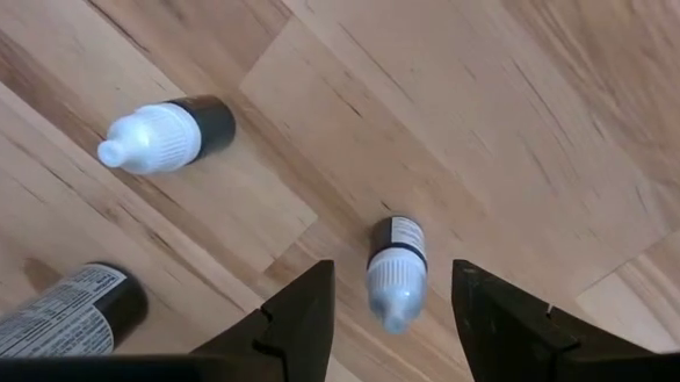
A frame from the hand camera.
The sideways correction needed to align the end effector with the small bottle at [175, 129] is 0.06m to the left.
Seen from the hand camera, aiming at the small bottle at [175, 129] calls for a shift up.
